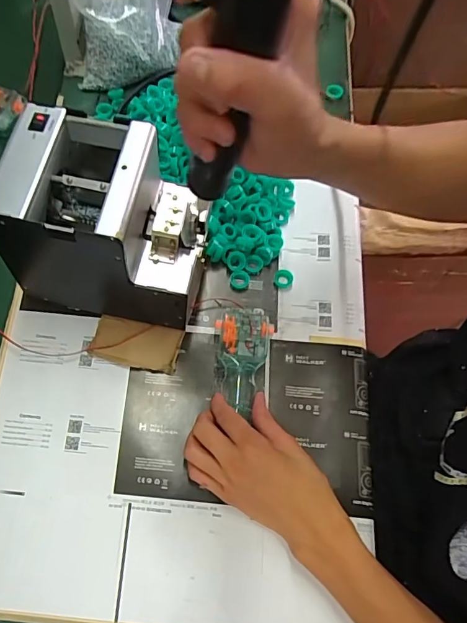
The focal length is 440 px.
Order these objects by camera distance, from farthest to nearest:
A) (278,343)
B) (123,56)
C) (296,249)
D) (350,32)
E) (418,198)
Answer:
1. (350,32)
2. (123,56)
3. (296,249)
4. (278,343)
5. (418,198)

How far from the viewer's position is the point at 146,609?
0.345 meters

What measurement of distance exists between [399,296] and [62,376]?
0.675 metres

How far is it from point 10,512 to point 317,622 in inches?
11.94

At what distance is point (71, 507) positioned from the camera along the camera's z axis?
1.242 ft

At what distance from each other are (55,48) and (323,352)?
1.793 ft

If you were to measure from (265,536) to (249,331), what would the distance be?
0.678 feet

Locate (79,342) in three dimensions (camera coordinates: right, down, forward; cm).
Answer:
(-17.1, 3.8, 46.1)

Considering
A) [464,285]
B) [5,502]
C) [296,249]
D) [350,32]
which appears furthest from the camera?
[464,285]

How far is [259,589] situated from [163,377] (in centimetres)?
22.6

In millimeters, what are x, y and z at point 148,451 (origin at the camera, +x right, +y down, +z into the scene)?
(-87, 145, 415)

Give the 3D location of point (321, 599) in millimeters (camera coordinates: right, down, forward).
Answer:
(80, 265, 372)

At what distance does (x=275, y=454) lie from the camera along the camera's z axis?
376 mm

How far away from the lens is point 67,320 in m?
0.473

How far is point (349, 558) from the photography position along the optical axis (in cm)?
34.9

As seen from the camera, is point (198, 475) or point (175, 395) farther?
point (175, 395)

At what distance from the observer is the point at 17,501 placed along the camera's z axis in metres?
0.372

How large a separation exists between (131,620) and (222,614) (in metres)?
0.082

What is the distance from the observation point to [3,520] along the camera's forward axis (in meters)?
0.361

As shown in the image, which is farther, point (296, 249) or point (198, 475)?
point (296, 249)

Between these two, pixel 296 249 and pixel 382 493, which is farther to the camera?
pixel 296 249

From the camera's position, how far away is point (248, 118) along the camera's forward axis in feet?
0.947

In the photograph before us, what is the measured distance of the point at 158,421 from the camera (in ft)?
1.415
